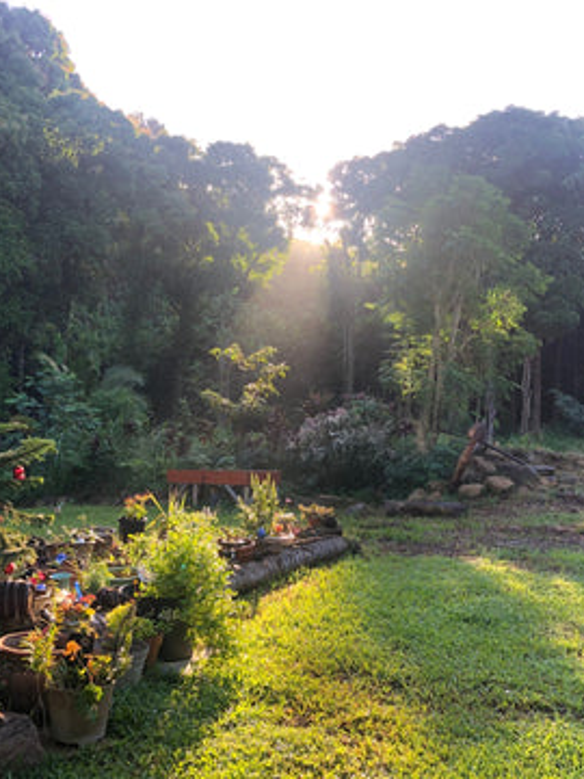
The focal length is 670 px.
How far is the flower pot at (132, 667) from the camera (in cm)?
379.5
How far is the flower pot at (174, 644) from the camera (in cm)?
418.4
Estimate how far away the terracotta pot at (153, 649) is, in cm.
403.1
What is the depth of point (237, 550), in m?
6.371
